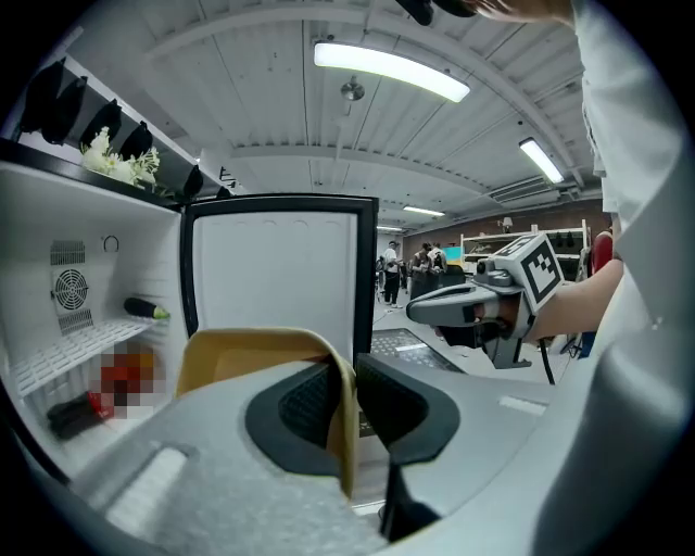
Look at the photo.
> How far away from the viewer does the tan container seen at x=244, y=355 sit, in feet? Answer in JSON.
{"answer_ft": 0.4}
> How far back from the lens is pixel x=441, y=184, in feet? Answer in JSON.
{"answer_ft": 10.2}
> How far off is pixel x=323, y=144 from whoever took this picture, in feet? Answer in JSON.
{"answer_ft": 7.4}
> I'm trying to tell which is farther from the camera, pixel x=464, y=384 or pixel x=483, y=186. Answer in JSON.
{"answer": "pixel x=483, y=186"}
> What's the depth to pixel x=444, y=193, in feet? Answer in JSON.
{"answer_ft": 11.7}
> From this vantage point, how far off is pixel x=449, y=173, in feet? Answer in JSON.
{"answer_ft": 8.9}
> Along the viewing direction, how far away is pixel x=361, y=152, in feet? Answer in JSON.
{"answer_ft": 7.9}
